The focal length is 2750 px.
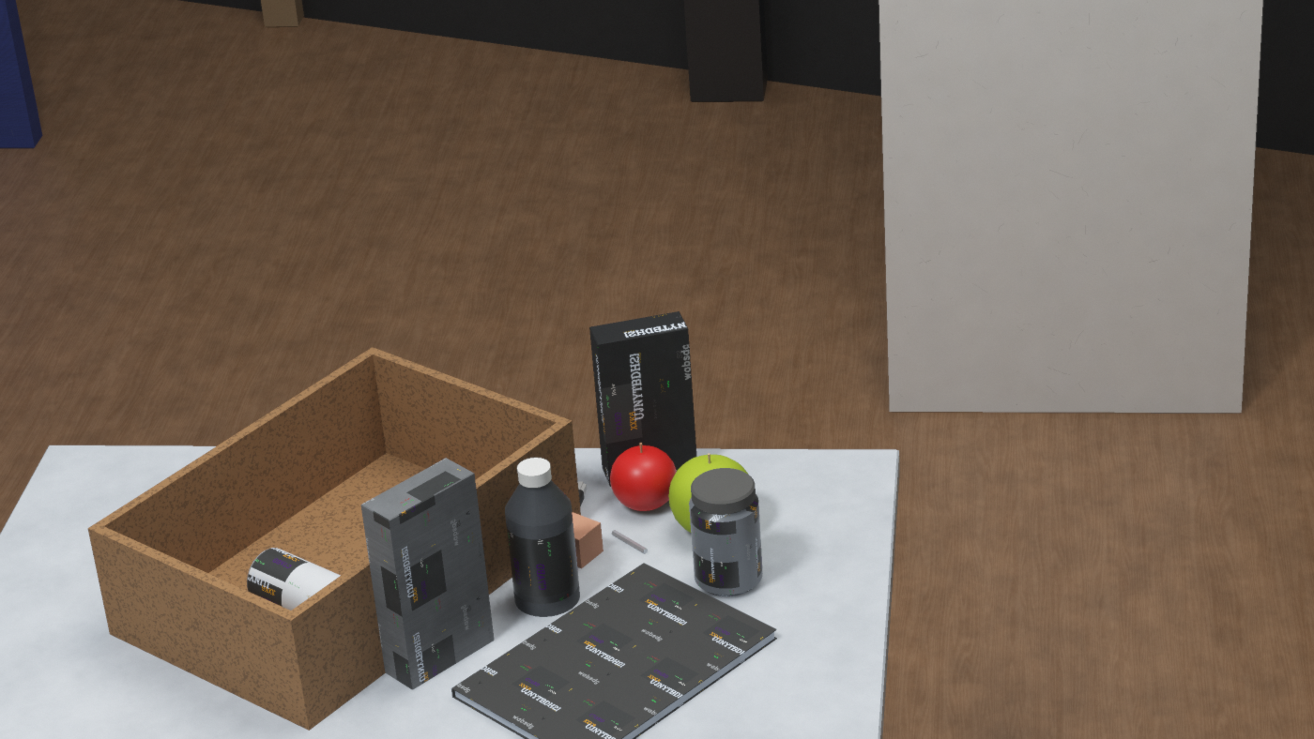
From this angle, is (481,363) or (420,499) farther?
(481,363)

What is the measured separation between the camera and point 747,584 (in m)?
2.544

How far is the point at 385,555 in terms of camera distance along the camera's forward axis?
7.858 ft

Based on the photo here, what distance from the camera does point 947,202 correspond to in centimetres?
406.6

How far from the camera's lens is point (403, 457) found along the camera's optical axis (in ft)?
9.135

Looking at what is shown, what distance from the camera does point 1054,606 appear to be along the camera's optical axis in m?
3.812

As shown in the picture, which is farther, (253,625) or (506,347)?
(506,347)

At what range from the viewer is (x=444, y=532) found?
242.0 cm

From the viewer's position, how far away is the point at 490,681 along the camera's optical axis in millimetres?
2447

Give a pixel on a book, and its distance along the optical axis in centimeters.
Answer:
[616,661], 245.9 centimeters

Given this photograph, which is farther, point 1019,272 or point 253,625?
point 1019,272

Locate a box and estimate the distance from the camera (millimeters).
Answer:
(644, 387), 2675 millimeters

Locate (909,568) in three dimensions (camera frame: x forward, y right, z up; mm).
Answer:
(3911, 360, -284)

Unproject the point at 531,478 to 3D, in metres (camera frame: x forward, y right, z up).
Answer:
(2.483, -0.113, -0.099)

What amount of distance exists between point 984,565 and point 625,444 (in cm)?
131.7

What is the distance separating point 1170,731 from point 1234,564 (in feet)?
1.285

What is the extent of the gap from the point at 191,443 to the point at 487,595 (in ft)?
6.336

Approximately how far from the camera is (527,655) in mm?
2476

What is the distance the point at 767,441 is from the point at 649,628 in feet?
5.705
